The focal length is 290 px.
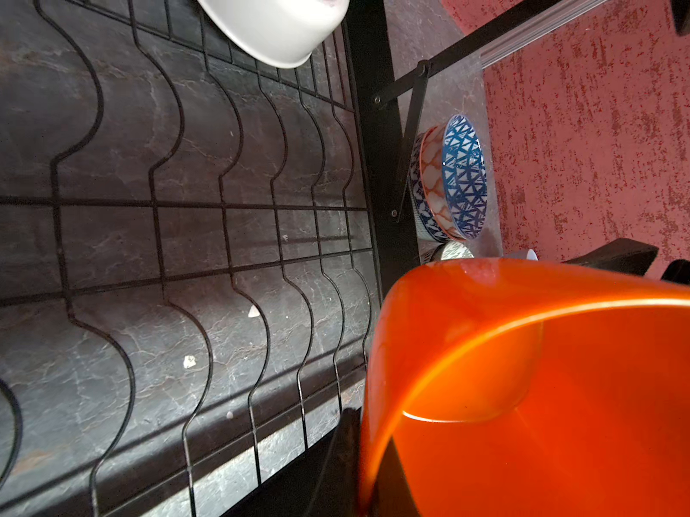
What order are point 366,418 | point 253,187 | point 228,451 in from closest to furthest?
point 366,418 → point 228,451 → point 253,187

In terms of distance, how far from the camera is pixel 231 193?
0.21m

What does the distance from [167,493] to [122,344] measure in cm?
8.1

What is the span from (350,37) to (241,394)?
0.30 metres

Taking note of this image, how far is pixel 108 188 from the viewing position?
162 mm

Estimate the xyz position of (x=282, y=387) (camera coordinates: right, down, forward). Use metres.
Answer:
(-0.046, 0.091, 0.222)

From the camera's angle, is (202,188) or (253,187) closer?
(202,188)

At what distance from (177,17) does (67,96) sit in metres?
0.09

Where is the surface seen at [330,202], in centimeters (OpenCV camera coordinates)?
(-1.3, -4.9, 27.5)

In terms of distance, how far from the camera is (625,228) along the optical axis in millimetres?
534

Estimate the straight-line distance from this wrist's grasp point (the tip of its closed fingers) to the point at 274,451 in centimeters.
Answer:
15.2

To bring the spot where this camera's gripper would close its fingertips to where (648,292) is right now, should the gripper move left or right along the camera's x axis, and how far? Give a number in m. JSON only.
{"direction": "right", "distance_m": 0.053}

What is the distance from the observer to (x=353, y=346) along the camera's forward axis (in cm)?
27.7

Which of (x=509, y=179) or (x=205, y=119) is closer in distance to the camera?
(x=205, y=119)

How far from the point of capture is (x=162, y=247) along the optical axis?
0.18m

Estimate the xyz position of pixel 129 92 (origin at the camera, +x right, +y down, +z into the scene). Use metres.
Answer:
(-0.122, -0.089, 0.173)

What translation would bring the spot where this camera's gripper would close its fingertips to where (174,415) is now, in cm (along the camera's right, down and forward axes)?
(-10.2, 3.4, 7.9)

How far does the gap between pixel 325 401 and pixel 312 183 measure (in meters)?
0.18

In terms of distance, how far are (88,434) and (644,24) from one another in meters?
0.91

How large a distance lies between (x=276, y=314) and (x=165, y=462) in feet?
0.33

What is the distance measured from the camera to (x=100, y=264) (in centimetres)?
15.7

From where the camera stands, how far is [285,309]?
230mm

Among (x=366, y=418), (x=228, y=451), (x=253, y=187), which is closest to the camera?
(x=366, y=418)

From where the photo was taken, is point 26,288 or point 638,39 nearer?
point 26,288

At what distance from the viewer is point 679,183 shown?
0.48m

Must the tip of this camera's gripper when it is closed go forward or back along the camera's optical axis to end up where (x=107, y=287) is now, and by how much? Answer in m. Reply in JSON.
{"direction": "forward", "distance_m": 0.052}

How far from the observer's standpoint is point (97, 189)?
0.521 feet
